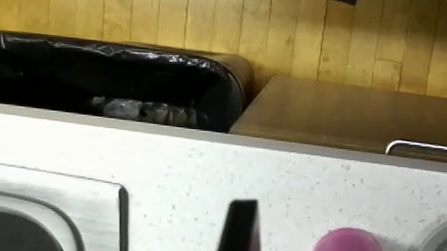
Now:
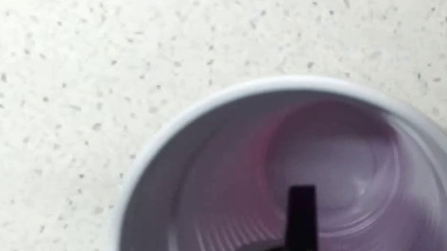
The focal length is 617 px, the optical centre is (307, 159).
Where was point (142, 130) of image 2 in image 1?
hidden
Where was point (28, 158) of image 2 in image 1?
[183, 249]
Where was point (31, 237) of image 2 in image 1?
out of view
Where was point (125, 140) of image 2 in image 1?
hidden
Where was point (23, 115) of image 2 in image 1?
[182, 227]
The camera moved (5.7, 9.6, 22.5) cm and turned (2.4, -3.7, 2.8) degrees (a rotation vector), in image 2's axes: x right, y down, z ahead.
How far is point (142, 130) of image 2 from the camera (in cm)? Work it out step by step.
Same point in image 1: hidden, so can't triangulate
Estimated depth ~ 26.1 cm
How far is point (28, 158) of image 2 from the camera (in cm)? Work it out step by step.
Same point in image 1: (183, 249)
Lens distortion: small
With the camera's turn undone = (183, 249) rotated by (-2.4, 3.7, -2.8) degrees = (228, 279)
Disparity in x = 228 - 28 = 200 px
Pixels from centre = 228 - 307 = -79 px
Depth = (focal length * move right - pixels from centre * move ahead) / disparity = (617 * 5.7 - (-79) * 22.5) / 200 = (3516.9 - (-1777.5)) / 200 = 5294.4 / 200 = 26.5 cm
